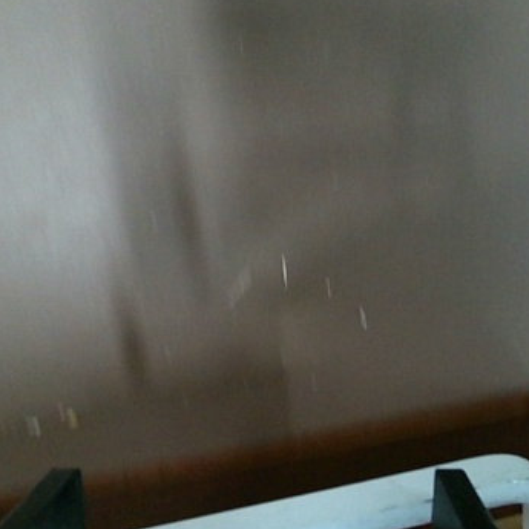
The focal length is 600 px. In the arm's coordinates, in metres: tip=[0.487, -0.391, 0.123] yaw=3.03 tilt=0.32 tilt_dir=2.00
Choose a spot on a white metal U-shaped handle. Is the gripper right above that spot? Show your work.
White metal U-shaped handle: at (308, 523)
Spot straight below the gripper: (260, 493)
Offset right in the picture ≈ 0.011 m
Offset up in the picture ≈ 0.001 m
Picture right, in the arm's axes = (cos(yaw), sin(yaw)) = (cos(3.03), sin(3.03)) = (-0.994, 0.111)
Picture up, in the arm's axes = (-sin(yaw), cos(yaw)) = (-0.111, -0.994)
Move = offset right × picture right + offset up × picture up = 0.011 × (-0.994, 0.111) + 0.001 × (-0.111, -0.994) = (-0.011, 0.000) m
New position = tip + move = (0.487, -0.391) + (-0.011, 0.000) = (0.476, -0.391) m
Distance to move = √((-0.011)² + 0.000²) = 0.011 m
Lined up (within 0.02 m)? 0.011 < 0.02, so yes
